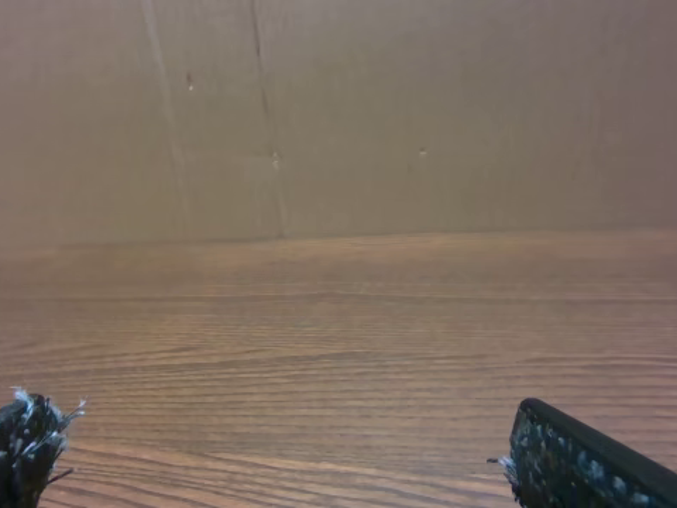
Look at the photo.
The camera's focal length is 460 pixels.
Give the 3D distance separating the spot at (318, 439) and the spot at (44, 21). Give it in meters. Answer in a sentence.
The distance of the spot at (318, 439) from the spot at (44, 21) is about 0.630 m.
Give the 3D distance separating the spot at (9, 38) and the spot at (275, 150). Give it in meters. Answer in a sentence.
The distance of the spot at (9, 38) from the spot at (275, 150) is about 0.402 m.
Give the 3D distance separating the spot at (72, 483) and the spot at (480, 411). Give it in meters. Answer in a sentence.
The distance of the spot at (72, 483) from the spot at (480, 411) is about 0.294 m.
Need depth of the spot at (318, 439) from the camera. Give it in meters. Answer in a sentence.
The estimated depth of the spot at (318, 439) from the camera is 0.327 m.
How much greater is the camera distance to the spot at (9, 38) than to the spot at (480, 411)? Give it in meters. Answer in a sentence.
The distance from the camera to the spot at (9, 38) exceeds that to the spot at (480, 411) by 0.240 m.
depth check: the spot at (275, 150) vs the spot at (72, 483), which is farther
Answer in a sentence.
Looking at the spot at (275, 150) and the spot at (72, 483), the one further back is the spot at (275, 150).
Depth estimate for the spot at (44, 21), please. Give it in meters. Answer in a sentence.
From the viewpoint of this photo, the spot at (44, 21) is 0.568 m away.
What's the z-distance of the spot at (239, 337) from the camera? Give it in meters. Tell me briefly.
The spot at (239, 337) is at a depth of 0.445 m.
